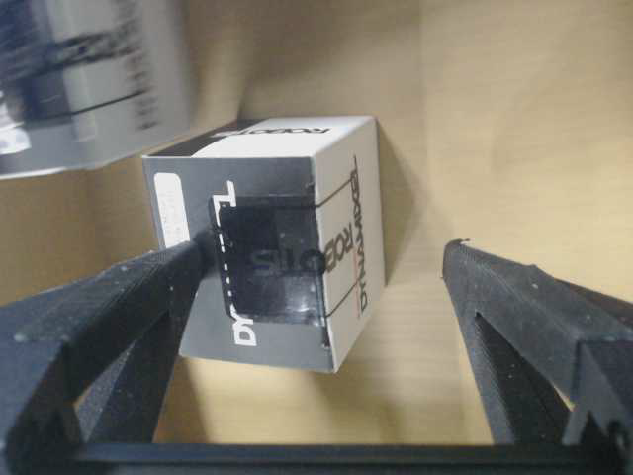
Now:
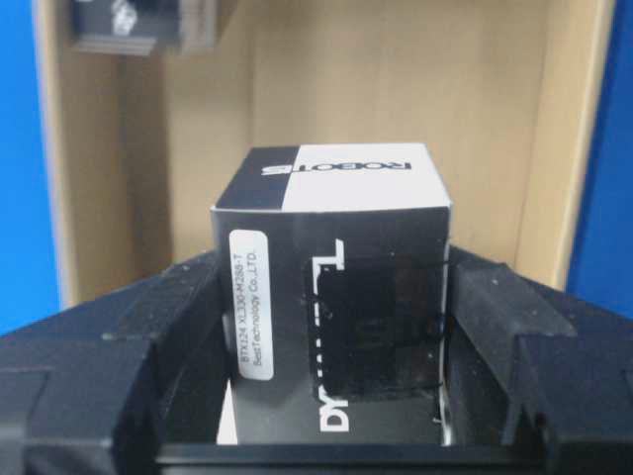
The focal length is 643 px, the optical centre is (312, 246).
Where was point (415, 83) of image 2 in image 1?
[461, 125]
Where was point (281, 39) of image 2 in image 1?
[237, 99]
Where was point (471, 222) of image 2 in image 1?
hidden
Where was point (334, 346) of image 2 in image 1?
moved
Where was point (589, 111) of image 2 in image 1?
out of view
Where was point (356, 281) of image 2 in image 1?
moved
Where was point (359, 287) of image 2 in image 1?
moved
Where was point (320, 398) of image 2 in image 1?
moved
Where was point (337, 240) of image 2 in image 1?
moved
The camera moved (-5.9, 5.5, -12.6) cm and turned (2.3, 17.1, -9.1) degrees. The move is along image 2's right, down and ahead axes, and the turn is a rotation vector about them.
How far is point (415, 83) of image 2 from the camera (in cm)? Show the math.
In image 1: (461, 125)
Lens distortion: small
With the camera's turn undone = (461, 125) rotated by (-2.3, -17.1, 9.1) degrees = (281, 164)
Shift in x = 281 − 415 = -134 px
Pixels from centre = 281 − 312 = -31 px
Depth = (focal length × move right − pixels from centre × move ahead) ÷ shift = (643 × (-5.9) − (-31) × (-12.6)) ÷ (-134) = (-3793.7 − 390.6) ÷ (-134) = -4184.3 ÷ (-134) = 31.2 cm
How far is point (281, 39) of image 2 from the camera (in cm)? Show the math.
In image 1: (237, 99)
Lens distortion: small
With the camera's turn undone = (237, 99) rotated by (-2.3, -17.1, 9.1) degrees = (57, 89)
Shift in x = 57 − 281 = -224 px
Pixels from centre = 57 − 312 = -255 px
Depth = (focal length × move right − pixels from centre × move ahead) ÷ shift = (643 × (-5.9) − (-255) × (-12.6)) ÷ (-224) = (-3793.7 − 3213) ÷ (-224) = -7006.7 ÷ (-224) = 31.3 cm
